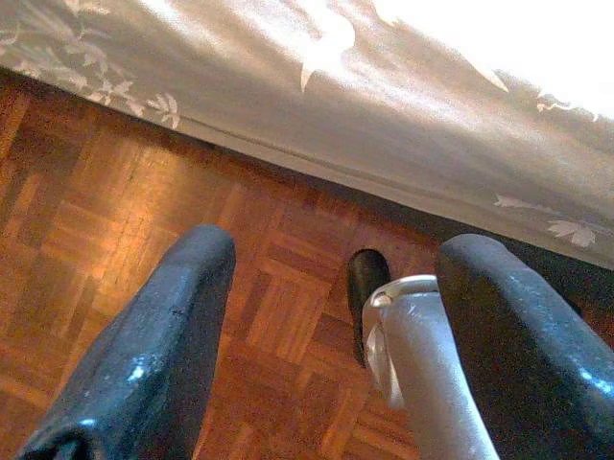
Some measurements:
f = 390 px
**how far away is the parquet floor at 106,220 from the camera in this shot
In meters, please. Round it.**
That's 0.69 m.

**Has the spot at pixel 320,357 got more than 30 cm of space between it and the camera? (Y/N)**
Y

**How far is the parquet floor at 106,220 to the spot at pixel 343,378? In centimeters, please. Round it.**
Looks like 51 cm.

